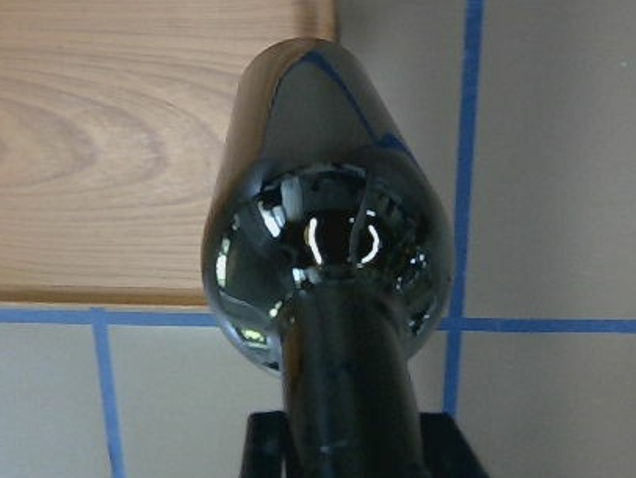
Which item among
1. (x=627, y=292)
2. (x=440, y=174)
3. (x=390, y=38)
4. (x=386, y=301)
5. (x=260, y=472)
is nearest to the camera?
(x=260, y=472)

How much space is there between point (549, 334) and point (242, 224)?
35.9cm

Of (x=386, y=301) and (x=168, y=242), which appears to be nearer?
(x=386, y=301)

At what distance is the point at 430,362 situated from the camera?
1.667ft

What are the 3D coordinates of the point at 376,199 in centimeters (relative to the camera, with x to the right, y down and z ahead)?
(1.5, -1.0, 19.0)

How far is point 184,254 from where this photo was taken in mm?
478

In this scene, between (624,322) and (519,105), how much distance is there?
6.61 inches

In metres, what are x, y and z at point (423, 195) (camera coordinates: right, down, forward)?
(0.029, -0.012, 0.201)

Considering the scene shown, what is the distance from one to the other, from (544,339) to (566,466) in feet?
0.354

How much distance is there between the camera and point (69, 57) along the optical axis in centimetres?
42.9

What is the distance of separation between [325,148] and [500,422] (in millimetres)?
382

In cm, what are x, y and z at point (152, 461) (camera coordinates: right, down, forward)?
(-12.3, 16.5, 54.7)

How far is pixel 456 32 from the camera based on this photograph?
1.379ft

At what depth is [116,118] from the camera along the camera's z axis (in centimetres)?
44.3

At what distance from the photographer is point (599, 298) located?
48.6cm

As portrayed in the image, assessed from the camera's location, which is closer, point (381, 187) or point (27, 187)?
point (381, 187)

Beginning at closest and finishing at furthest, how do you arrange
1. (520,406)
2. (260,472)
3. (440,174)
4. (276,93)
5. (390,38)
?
(260,472) < (276,93) < (390,38) < (440,174) < (520,406)

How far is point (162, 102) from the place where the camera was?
0.438 m

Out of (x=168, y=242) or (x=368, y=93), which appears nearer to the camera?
(x=368, y=93)

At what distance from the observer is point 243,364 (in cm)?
51.2

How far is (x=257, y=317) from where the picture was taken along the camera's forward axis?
0.618 feet

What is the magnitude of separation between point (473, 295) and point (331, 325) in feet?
1.114

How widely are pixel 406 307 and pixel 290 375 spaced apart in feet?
0.141
